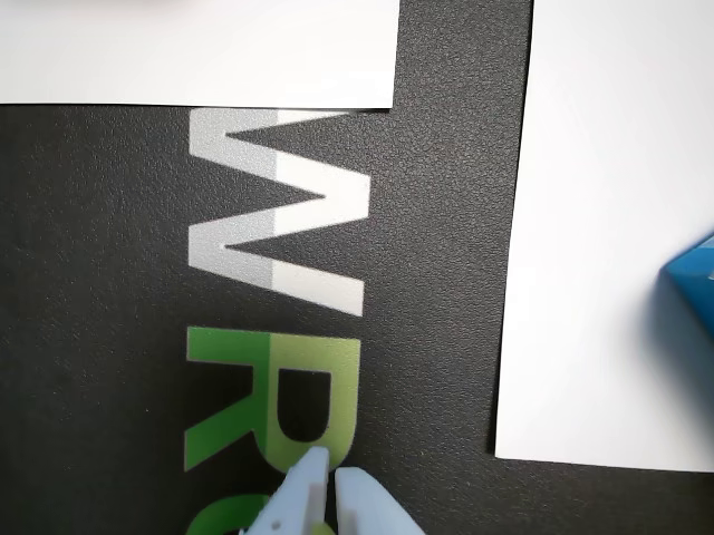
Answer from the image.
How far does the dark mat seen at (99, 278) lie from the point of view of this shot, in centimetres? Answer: 11.4 cm
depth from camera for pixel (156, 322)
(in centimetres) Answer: 11.4 cm
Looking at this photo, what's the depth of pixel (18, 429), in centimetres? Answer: 12.0 cm
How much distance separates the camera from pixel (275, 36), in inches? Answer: 4.3 in
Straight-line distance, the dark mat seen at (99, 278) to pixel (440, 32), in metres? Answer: 0.119 m
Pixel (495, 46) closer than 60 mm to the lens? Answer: Nope
